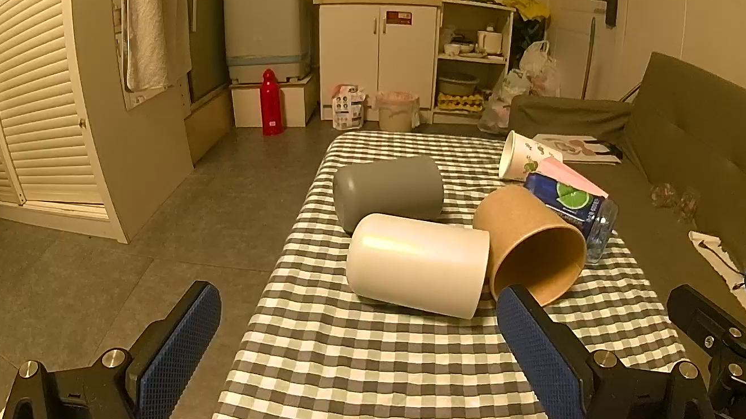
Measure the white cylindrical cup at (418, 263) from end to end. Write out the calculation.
Real span ≈ 9.9 cm
Edge pixels: (349, 250), (485, 276)
Apparent span = √((485 − 349)² + (276 − 250)²) = 138 px
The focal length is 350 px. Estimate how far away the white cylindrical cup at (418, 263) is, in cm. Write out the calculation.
Distance = focal length × real span / apparent span = 350 × 9.9 / 138 = 25.1 cm
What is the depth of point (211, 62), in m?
1.77
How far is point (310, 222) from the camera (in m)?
0.37
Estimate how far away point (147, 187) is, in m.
1.20
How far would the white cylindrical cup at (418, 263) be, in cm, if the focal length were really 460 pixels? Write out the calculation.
Distance = focal length × real span / apparent span = 460 × 9.9 / 138 = 33.0 cm
